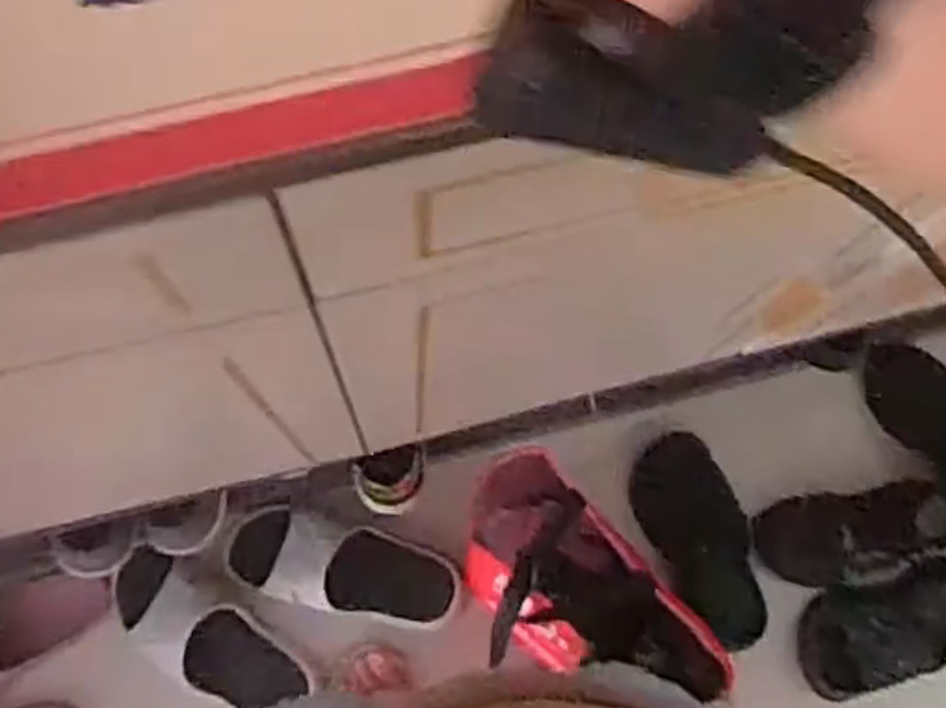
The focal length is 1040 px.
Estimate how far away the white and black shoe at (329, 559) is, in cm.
122.0
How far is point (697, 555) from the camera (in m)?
1.218
